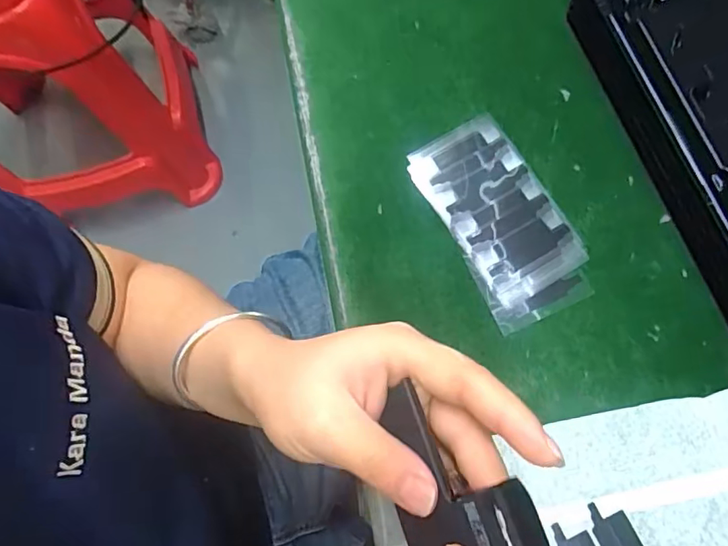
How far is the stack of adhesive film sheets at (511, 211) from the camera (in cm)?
29.2
